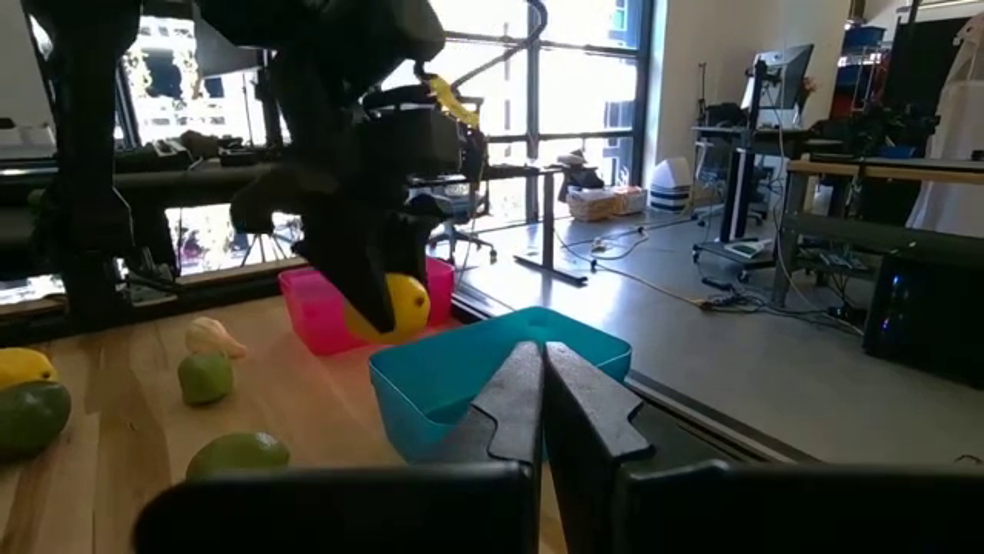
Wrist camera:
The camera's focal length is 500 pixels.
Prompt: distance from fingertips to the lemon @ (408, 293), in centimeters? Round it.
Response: 23 cm

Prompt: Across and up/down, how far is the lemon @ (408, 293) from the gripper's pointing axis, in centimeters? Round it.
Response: left 7 cm, down 7 cm

